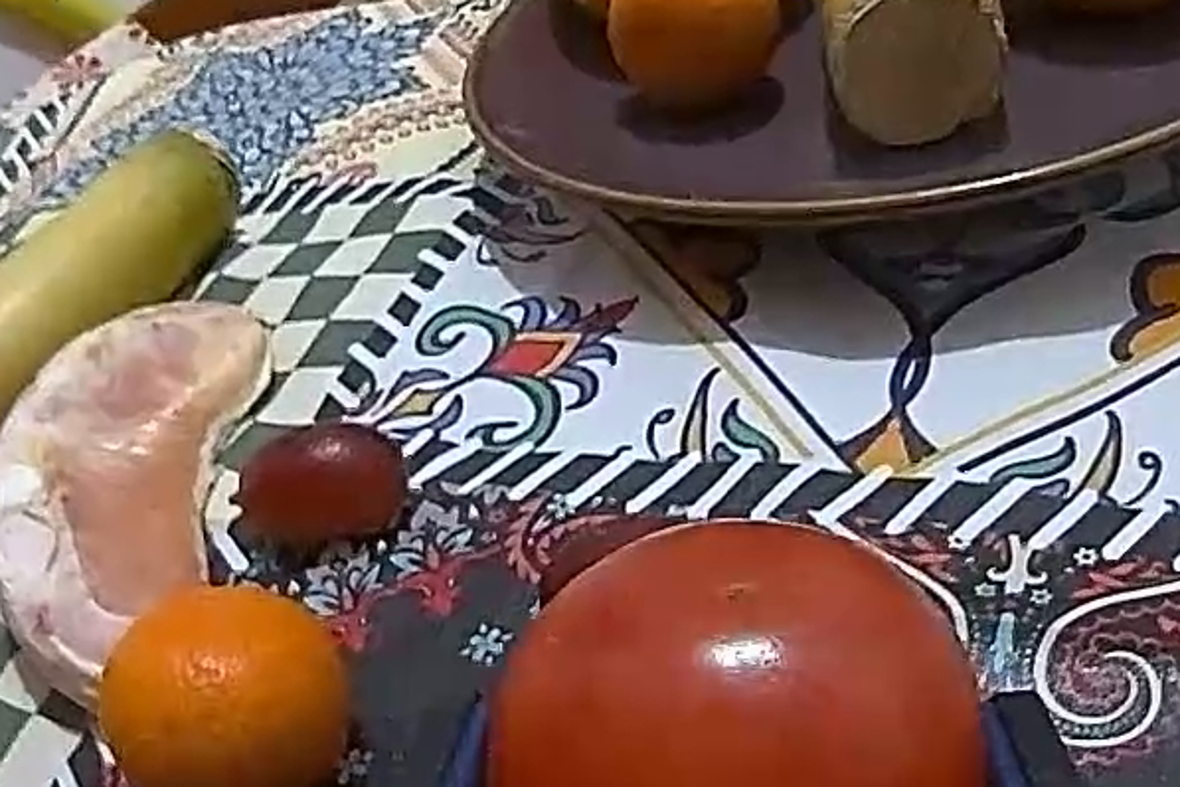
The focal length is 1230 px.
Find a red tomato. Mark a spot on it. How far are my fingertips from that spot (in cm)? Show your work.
Where the fingertips would meet: pixel (732, 766), depth ≈ 12.9 cm
Red tomato: pixel (738, 754), depth ≈ 9.7 cm
Forward = object depth - fingertip depth = 9.7 - 12.9 = -3.2 cm
Right of the fingertips ≈ 0.0 cm
Down from the fingertips ≈ -1.0 cm
Straight-line distance = √(forward² + right² + down²) = √((-3.2)² + 0.0² + (-1.0)²) = 3.4 cm
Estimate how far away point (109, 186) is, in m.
0.264
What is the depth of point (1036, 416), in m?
0.182
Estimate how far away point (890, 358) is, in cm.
19.8
